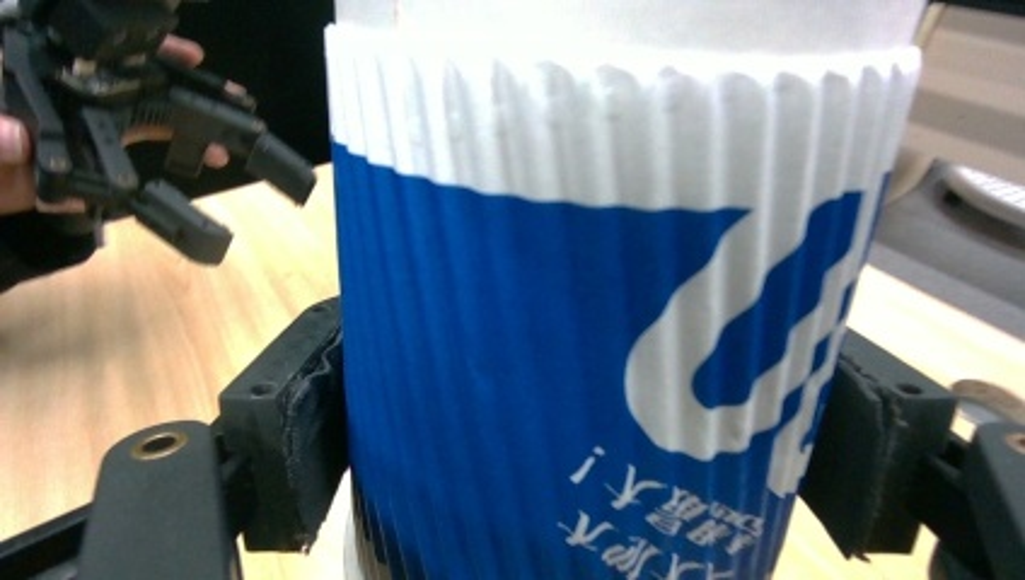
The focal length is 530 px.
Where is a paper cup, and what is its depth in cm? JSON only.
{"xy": [610, 187], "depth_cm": 4.3}
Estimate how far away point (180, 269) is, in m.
0.423
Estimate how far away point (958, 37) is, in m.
1.124
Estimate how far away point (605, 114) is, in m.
0.040
